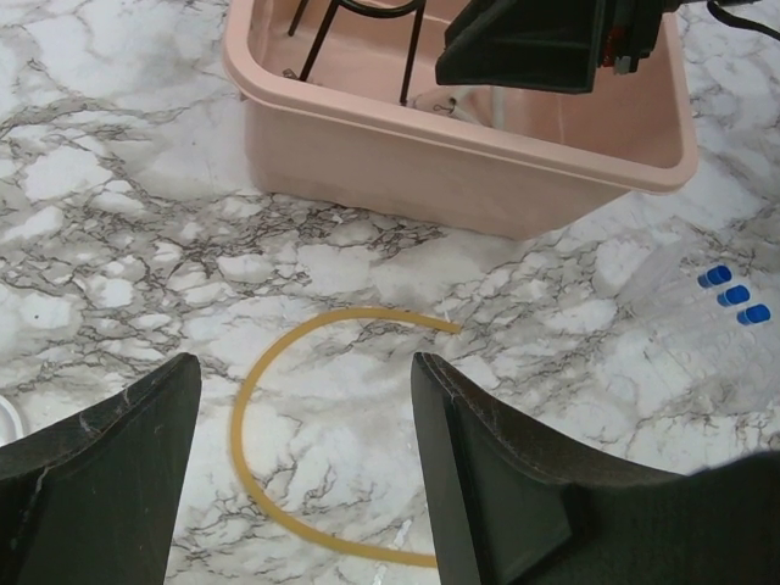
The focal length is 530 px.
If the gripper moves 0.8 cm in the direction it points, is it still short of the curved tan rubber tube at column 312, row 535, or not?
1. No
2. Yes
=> 2.
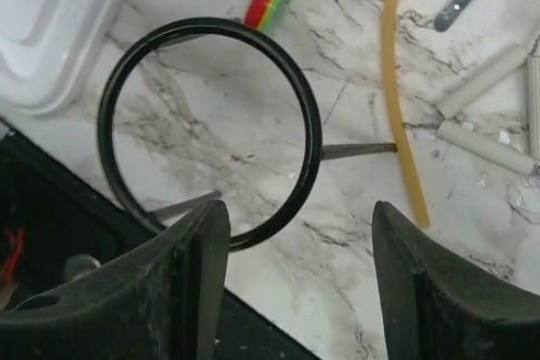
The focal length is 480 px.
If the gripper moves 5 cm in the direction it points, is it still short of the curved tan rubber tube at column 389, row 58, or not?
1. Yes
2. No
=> 1.
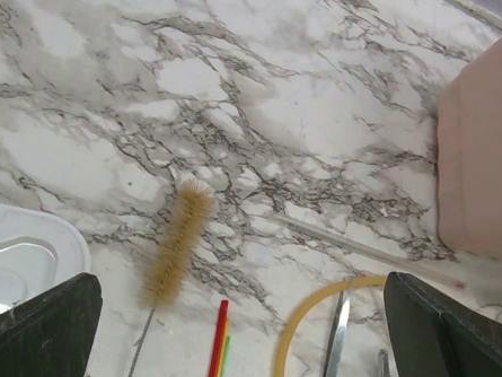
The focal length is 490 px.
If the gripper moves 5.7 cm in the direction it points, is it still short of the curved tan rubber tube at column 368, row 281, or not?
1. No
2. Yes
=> 2.
